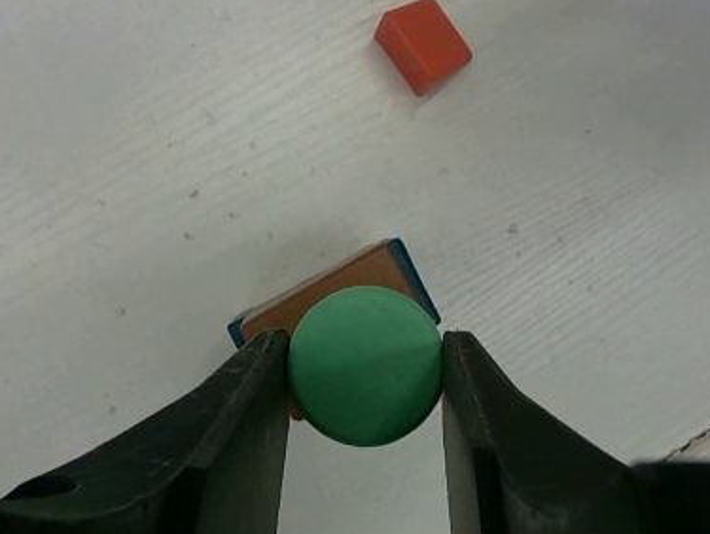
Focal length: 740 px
Operator: If you measured from the camera, how much farther would the point at (701, 101) be than the point at (224, 400)? Tell me briefly.
Robot: About 188 mm further away.
Operator: Which one is deeper in the image, the point at (548, 95) or the point at (252, 457)? Tell me briefly.
Robot: The farther one is the point at (548, 95).
Operator: what is distance of the point at (0, 88) to the camera
Tell me briefly.
Robot: I'd say 267 mm.
Operator: Which object has the greater depth, the point at (343, 356) or the point at (532, 127)? Tell me briefly.
Robot: The point at (532, 127), by depth.
